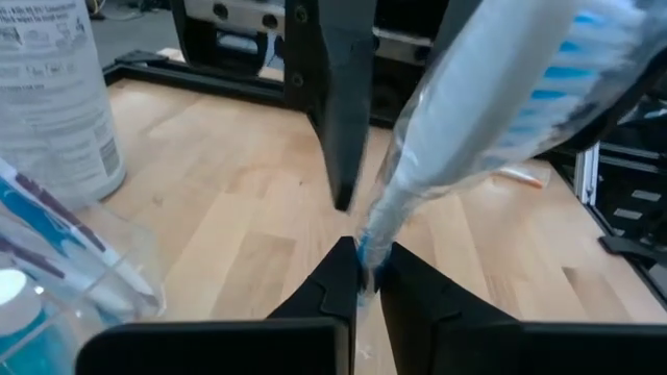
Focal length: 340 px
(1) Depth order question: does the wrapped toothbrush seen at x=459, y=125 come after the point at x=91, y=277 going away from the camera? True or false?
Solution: False.
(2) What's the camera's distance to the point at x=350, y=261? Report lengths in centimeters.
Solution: 8.6 cm.
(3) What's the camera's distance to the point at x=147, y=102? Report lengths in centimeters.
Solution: 49.7 cm.
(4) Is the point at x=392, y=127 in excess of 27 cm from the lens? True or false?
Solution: True.
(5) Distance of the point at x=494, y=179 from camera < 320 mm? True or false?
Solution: False.
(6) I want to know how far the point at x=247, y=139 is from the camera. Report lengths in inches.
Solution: 18.0 in.
